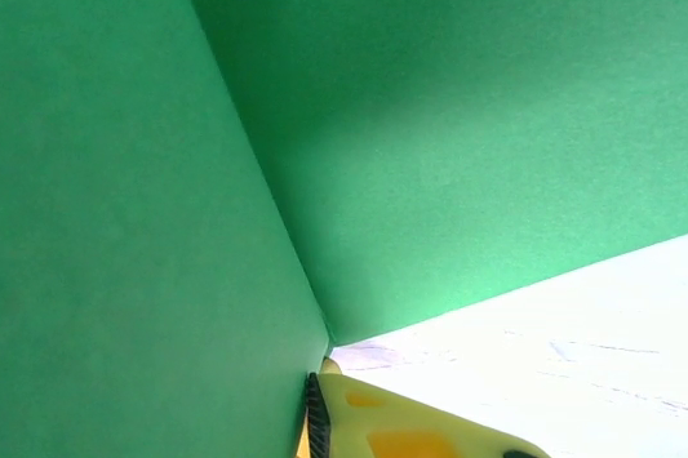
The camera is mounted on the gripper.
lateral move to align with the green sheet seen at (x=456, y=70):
29 mm to the right
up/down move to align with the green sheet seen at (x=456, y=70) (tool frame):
56 mm up
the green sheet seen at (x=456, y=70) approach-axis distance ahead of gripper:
18 mm
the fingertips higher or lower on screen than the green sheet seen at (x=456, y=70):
lower
